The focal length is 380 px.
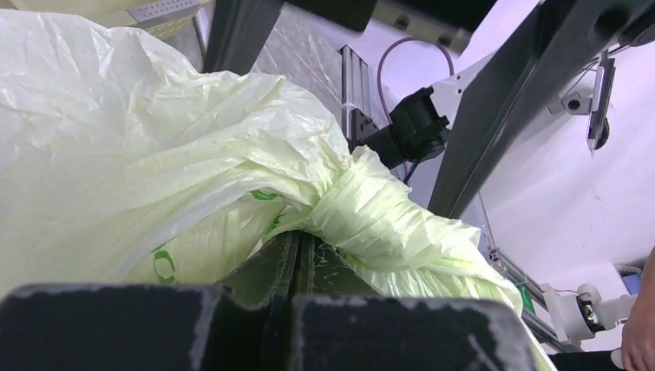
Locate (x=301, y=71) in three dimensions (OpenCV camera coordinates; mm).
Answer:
(-40, -176, 577)

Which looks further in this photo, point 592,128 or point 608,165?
point 608,165

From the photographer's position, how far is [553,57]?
0.108 m

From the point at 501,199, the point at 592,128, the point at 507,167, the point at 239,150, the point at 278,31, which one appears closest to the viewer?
the point at 239,150

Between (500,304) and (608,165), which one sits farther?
(608,165)

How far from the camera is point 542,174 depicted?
138.0 cm

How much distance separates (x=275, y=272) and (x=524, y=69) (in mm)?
93

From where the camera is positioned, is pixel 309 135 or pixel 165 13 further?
pixel 165 13

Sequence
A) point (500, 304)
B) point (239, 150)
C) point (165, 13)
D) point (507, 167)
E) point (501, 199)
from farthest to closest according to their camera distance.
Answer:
point (501, 199)
point (507, 167)
point (165, 13)
point (239, 150)
point (500, 304)

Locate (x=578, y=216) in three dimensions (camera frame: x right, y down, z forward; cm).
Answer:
(110.0, 13.6, 164.9)

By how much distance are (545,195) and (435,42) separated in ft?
5.146

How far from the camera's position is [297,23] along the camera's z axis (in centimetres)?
64.3

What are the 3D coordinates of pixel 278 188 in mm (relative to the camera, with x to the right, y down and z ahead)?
(-13, 1, 100)

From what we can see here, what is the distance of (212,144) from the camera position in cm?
9.9

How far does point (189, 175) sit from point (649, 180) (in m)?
1.864

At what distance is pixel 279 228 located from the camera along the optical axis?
11.2 cm

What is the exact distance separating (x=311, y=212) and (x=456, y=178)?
0.181 ft

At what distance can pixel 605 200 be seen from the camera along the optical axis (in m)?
1.558

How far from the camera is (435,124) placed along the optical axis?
0.495 m

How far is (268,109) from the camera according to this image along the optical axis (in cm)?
10.5

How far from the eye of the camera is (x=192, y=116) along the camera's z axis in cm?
11.1

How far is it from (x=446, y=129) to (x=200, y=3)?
13.04 inches

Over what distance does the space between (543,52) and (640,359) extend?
0.870 m
